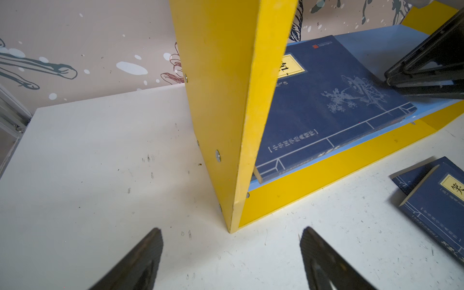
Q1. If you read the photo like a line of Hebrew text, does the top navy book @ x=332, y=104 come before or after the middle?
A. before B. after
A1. A. before

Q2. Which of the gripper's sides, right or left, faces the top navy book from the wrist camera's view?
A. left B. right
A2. B. right

